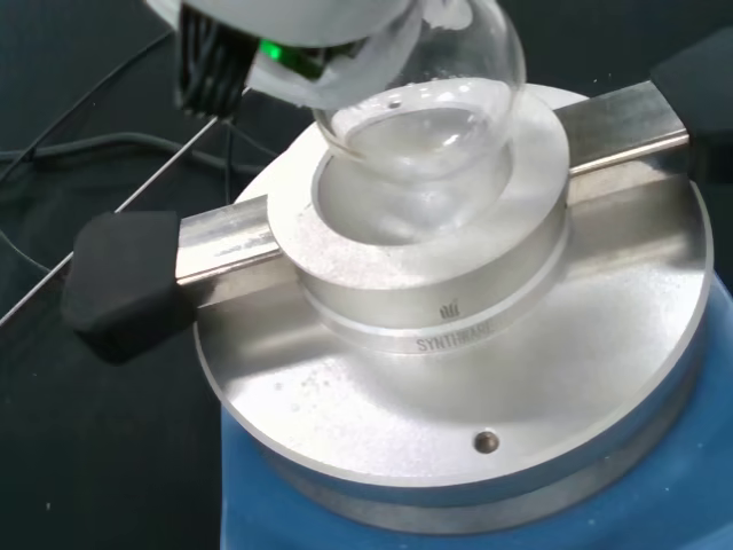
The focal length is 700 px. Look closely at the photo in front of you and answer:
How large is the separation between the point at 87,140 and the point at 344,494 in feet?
1.108

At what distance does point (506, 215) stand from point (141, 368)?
0.675ft

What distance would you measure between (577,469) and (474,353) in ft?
0.116

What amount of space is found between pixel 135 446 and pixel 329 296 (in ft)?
0.507

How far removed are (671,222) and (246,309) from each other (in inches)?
4.54

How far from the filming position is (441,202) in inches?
6.68

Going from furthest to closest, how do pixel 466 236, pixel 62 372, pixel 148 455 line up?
pixel 62 372, pixel 148 455, pixel 466 236

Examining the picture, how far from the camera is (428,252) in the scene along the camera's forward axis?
0.161 metres

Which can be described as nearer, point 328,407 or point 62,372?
point 328,407

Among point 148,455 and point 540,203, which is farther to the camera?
point 148,455

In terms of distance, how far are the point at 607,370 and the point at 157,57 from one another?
0.420 meters

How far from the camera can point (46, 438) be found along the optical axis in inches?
11.71

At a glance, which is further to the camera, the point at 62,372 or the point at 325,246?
the point at 62,372

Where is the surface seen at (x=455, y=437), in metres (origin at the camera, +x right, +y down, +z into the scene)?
(0.019, 0.037, 0.159)

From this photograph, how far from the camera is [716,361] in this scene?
0.627ft

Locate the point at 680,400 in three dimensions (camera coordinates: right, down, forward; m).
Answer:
(0.078, 0.031, 0.177)

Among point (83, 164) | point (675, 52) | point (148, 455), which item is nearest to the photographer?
point (148, 455)

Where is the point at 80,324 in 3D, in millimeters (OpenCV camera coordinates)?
(-72, 12, 175)

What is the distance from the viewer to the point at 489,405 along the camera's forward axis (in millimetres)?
162

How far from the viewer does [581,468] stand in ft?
0.540

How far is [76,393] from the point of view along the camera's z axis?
1.013ft

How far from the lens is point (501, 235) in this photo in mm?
158

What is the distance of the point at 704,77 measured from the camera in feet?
0.578
